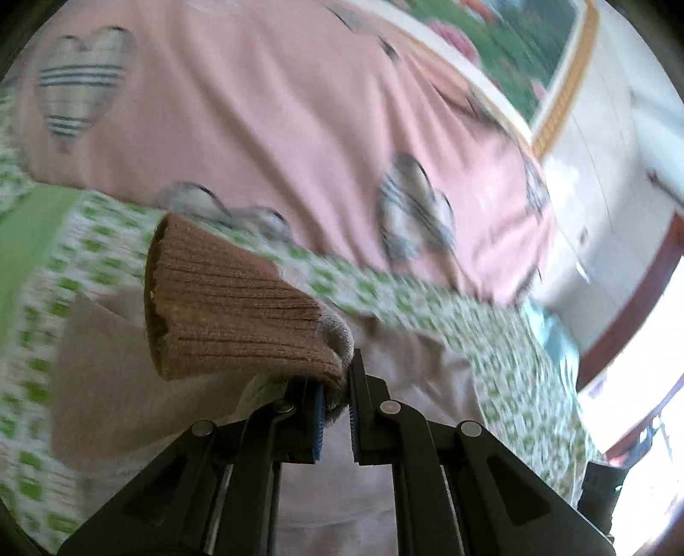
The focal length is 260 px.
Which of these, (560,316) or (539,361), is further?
(560,316)

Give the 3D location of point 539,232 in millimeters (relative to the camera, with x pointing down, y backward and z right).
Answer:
(-158, -585, 584)

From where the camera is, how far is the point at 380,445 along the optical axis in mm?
64

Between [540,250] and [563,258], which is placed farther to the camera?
[563,258]

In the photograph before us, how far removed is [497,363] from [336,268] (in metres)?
0.380

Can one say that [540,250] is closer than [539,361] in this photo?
No

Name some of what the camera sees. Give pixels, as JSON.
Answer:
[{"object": "brown cuff", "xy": [231, 312]}]

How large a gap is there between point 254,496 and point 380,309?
37.8cm

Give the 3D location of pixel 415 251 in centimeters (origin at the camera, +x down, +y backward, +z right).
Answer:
(-6.6, -46.7, 14.4)

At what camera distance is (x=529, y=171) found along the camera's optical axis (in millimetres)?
487

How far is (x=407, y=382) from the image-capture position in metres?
0.326

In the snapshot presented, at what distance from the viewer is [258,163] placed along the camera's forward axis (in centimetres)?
28.7

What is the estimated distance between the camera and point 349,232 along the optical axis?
0.404m

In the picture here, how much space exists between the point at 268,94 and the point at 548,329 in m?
1.736

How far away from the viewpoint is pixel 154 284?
6.1 cm

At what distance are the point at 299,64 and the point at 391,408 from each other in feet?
1.078

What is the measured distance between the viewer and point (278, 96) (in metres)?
0.235

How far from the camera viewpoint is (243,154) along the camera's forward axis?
273 mm
